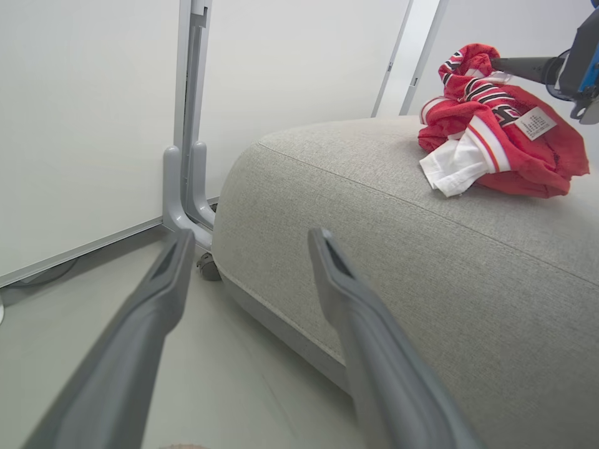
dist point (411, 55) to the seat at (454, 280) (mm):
1281
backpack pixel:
not in frame
